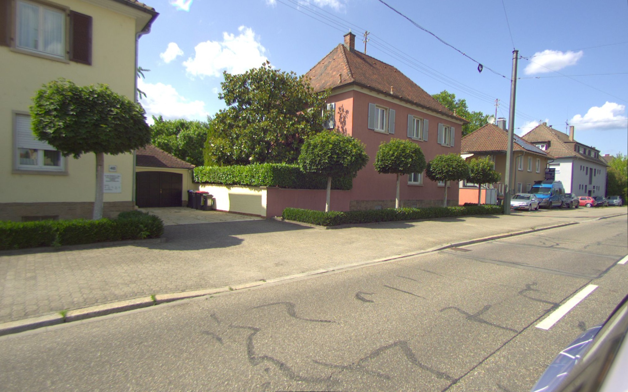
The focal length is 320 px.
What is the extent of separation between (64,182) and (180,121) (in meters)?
21.7

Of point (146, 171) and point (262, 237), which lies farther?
point (146, 171)

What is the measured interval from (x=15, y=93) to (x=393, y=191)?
17.2 meters

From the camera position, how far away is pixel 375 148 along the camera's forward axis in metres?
18.5

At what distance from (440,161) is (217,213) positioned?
12.8 meters

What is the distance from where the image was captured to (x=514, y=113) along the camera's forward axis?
22.1 m

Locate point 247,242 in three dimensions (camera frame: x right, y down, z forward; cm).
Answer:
(-163, 127, 841)

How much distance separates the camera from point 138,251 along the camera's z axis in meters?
6.82

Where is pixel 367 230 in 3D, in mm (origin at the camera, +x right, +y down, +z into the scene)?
(2012, 1286, 11387)

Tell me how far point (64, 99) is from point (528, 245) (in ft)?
41.2

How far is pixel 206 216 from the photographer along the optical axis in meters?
15.3

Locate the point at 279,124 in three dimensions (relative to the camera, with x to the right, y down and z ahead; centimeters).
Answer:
(-148, -314, 1571)

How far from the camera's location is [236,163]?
63.8 feet

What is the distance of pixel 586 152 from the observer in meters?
50.1

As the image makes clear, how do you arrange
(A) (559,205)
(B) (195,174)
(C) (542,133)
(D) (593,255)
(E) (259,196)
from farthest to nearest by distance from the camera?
(C) (542,133)
(A) (559,205)
(B) (195,174)
(E) (259,196)
(D) (593,255)

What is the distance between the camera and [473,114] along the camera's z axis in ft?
197

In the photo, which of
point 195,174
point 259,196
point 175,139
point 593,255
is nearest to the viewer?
point 593,255

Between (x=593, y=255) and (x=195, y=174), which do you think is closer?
(x=593, y=255)

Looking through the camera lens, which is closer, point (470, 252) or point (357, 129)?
point (470, 252)

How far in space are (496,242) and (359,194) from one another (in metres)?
8.26

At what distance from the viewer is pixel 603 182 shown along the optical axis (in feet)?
183

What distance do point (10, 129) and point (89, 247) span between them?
4.56 m

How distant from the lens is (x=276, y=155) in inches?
641
